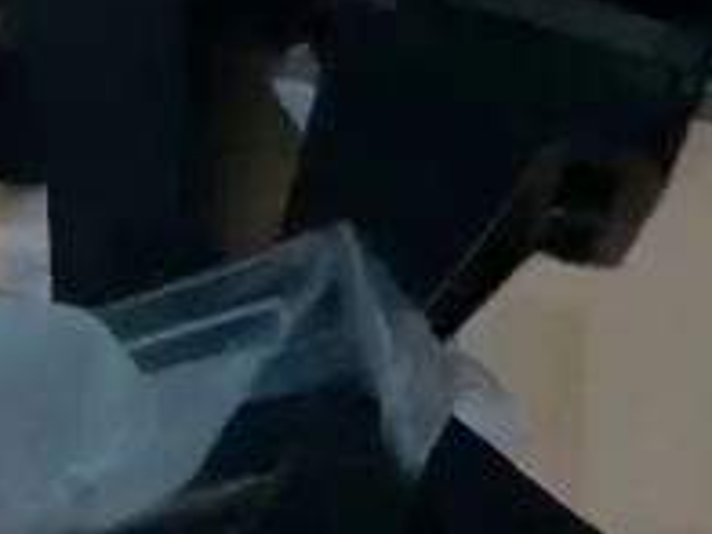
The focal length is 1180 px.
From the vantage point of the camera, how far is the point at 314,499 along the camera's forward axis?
8.2 centimetres

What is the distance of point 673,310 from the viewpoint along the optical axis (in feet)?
1.671

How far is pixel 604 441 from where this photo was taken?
18.79 inches

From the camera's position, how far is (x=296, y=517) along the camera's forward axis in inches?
3.13

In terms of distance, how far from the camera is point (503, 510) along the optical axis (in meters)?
0.081

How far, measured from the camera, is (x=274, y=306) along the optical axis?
113 millimetres

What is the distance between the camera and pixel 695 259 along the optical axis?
523mm
